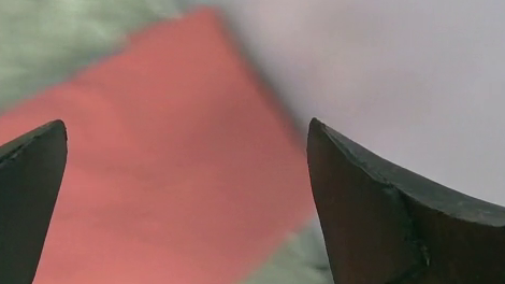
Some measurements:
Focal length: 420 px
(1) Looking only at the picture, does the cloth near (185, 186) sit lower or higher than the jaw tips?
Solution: Lower.
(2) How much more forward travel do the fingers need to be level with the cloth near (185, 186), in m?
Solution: 0.078 meters.
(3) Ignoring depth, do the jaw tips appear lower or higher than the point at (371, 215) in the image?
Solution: Higher.
